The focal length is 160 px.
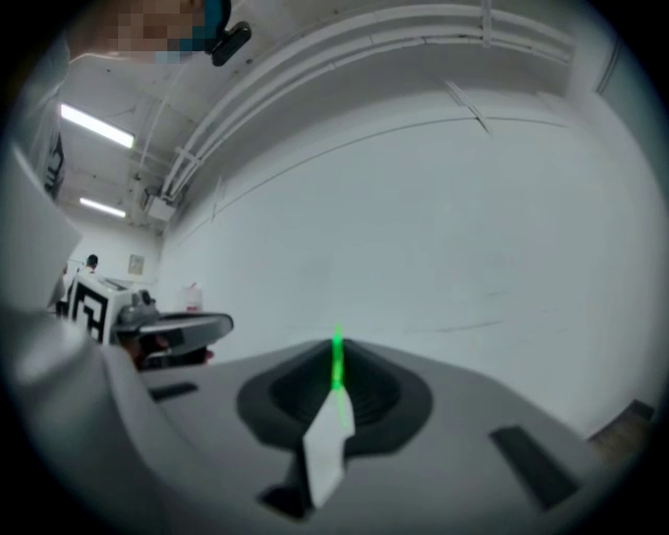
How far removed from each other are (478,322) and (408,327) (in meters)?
0.271

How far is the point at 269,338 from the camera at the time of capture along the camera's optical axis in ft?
2.723

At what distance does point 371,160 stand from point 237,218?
109.6 centimetres

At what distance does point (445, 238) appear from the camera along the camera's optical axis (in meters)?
0.546

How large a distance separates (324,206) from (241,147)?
1679mm

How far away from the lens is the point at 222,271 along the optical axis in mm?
1135

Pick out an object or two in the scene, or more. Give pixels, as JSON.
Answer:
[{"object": "green stick", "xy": [338, 366]}]

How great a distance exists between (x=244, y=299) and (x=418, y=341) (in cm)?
104.8

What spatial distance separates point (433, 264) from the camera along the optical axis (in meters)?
0.554

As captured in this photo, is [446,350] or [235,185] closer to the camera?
[446,350]

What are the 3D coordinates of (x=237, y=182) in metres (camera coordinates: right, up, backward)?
(-0.984, 0.786, -1.292)

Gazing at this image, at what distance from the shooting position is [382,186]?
0.686m

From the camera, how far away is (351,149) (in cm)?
79.1

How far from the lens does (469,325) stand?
46.0cm

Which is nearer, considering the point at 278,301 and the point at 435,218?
the point at 435,218

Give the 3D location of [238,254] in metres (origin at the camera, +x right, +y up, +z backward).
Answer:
(-0.740, 0.060, -1.059)

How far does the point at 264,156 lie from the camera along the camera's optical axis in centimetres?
117.6
